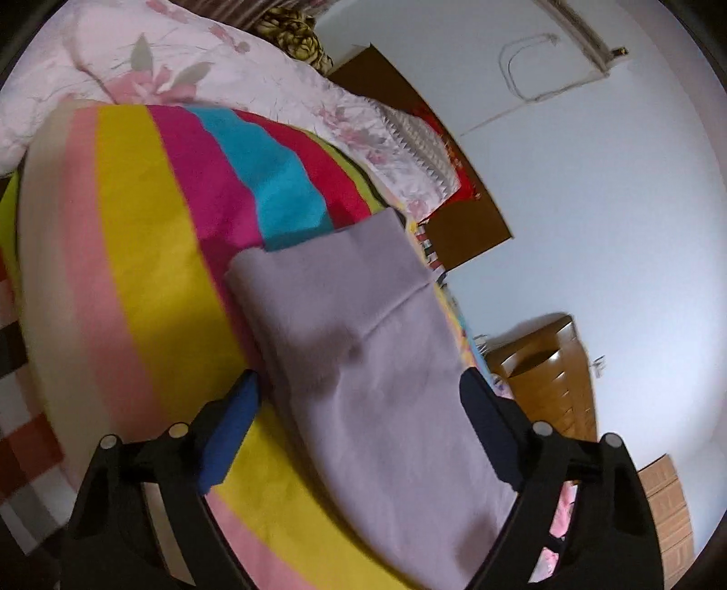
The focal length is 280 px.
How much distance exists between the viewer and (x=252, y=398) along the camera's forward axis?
0.10 metres

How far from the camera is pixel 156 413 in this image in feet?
0.24

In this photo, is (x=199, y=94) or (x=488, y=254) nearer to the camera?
(x=199, y=94)

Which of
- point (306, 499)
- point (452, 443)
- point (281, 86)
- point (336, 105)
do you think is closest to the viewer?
point (306, 499)

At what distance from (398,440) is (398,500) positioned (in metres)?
0.04

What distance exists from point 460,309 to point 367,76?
1.53 meters

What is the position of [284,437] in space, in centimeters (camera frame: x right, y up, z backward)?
(-3.3, -6.0, -10.8)

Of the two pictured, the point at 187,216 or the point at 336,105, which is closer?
the point at 187,216

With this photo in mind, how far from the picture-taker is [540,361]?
1.38 meters

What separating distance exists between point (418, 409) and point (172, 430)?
13.3 centimetres

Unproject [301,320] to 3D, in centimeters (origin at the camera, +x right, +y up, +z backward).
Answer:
(-2.6, -0.9, -11.8)

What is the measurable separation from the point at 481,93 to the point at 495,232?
0.82m

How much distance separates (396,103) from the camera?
128.9 cm

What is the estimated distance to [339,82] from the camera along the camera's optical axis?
1.34 m

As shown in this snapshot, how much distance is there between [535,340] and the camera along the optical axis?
4.656 feet

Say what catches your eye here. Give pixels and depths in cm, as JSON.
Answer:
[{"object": "striped spread", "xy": [150, 272], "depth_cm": 9.1}]

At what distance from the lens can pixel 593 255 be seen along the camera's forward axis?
4.014ft

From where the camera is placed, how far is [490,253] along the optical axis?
1452 millimetres
